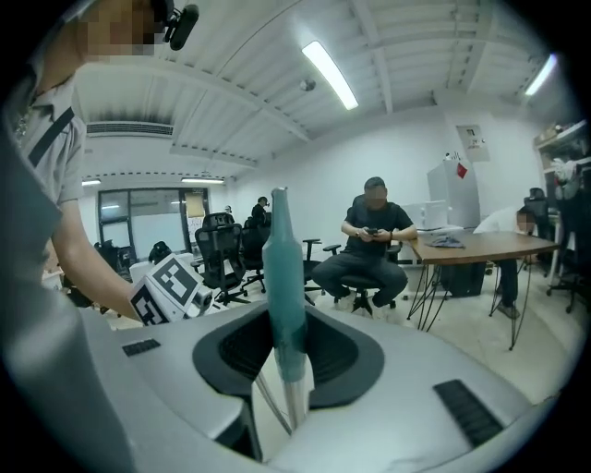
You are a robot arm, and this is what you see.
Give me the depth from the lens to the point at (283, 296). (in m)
It's about 0.08 m away.
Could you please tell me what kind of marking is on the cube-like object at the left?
Black and white square marker patterns
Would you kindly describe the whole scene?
A wide-angle view shows a bright room with several black office chairs, a wooden table and a few people, one of whom is seated in dark clothes. In the foreground, a teal bottle-shaped object stands upright between the dark, curved parts of a gripper. Someone in a light top is close by on the left.
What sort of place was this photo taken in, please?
It was taken indoors, in an office-like room with white walls and a pale floor.
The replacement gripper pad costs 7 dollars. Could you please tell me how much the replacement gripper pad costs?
7 dollars
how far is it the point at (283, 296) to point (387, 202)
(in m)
Estimated: 1.28 m.
